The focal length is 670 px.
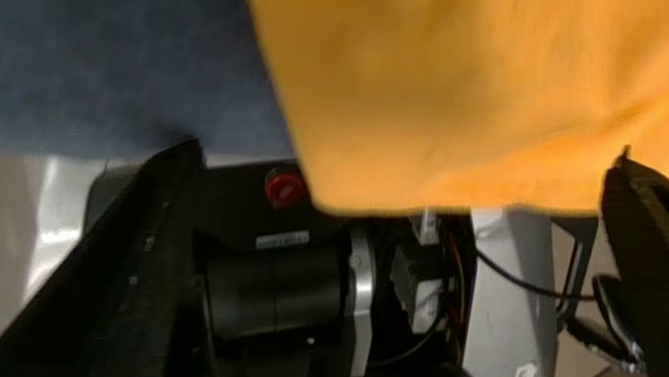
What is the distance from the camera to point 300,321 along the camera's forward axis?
59.7 cm

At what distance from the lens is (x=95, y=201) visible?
1.456ft

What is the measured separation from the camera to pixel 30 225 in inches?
17.53

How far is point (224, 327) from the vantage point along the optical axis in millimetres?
580

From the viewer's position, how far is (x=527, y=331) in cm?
60.5

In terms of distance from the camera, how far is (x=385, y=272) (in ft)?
1.97

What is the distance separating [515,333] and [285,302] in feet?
0.69

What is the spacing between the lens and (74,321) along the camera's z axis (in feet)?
0.28

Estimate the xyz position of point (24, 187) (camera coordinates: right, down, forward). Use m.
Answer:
(-0.204, 0.000, 0.434)

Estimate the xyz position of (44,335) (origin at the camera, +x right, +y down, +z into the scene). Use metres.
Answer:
(-0.037, 0.019, 0.083)

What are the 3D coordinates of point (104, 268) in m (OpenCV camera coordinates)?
(-0.032, 0.011, 0.093)

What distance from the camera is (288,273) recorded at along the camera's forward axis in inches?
22.50

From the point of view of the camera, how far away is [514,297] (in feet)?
1.90
